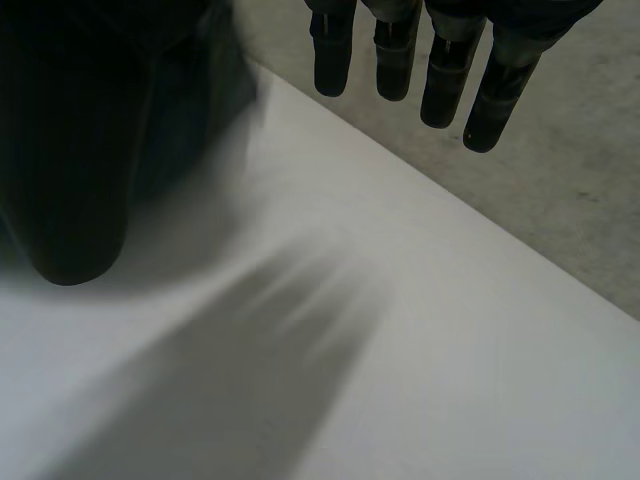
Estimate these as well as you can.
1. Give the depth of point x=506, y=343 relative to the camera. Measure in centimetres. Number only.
42.7
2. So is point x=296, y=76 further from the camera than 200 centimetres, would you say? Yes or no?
no
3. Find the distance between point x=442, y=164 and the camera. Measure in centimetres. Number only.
65.4
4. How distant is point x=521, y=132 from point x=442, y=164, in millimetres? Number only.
124
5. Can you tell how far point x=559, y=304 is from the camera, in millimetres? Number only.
533
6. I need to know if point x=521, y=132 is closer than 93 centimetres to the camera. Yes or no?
yes
